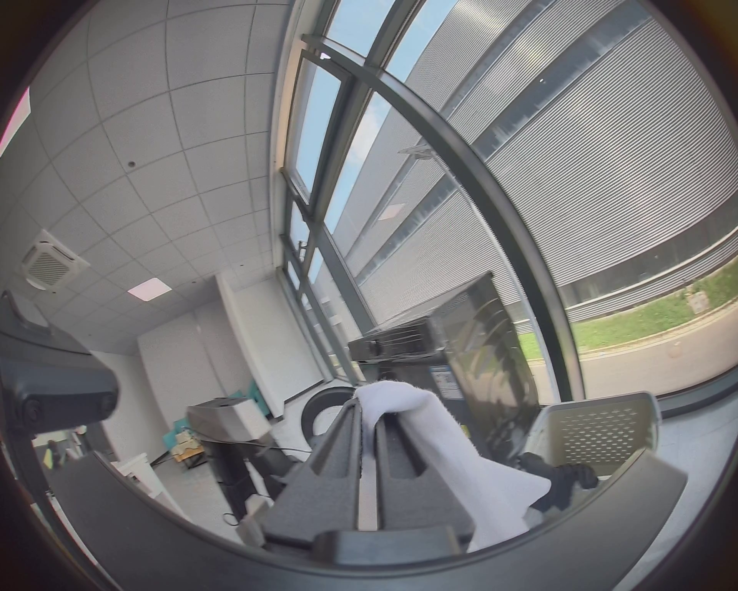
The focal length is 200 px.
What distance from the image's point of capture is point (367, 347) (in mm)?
733

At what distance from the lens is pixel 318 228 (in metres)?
1.837

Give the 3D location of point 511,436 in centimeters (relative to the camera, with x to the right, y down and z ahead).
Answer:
(47.7, 47.6, 49.4)

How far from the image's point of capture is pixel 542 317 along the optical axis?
529 millimetres

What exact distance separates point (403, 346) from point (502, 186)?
0.673m

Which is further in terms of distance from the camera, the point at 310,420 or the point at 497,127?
the point at 310,420

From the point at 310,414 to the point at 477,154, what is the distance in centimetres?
136.2

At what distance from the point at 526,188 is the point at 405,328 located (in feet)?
2.106

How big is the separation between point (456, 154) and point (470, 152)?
0.093 meters

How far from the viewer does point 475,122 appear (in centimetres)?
54.8

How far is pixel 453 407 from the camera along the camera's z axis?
0.480 m

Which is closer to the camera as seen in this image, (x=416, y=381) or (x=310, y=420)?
(x=416, y=381)

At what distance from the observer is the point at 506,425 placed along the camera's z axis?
0.497 meters

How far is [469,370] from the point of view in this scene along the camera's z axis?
0.482 m

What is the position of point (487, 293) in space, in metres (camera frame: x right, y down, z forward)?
(0.370, -0.002, 0.573)

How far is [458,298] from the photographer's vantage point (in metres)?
0.519
